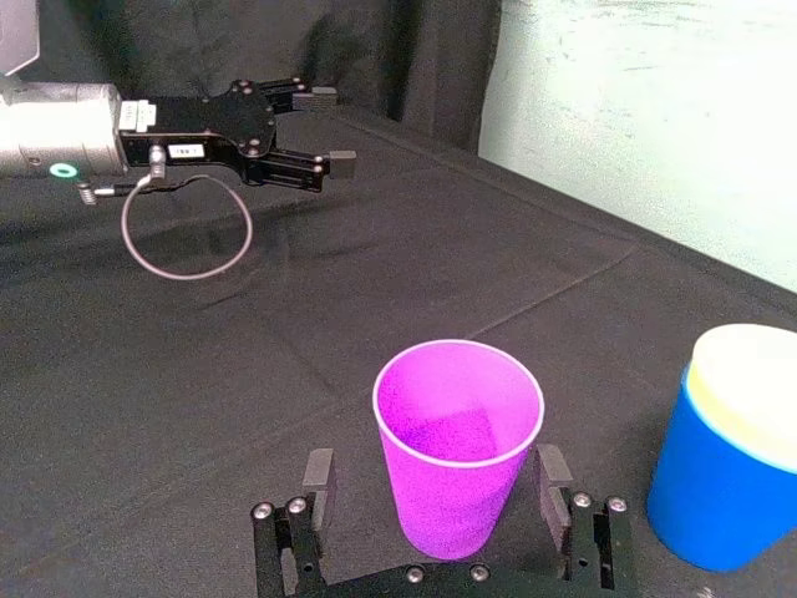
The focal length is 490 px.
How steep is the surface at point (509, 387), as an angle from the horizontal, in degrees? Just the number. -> 83
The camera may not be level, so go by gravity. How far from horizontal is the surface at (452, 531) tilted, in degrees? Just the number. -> 82
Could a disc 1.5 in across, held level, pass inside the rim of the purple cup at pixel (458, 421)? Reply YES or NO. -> YES
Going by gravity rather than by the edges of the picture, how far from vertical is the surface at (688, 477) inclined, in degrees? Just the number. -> 7
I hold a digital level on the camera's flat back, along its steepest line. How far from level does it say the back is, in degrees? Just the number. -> 54
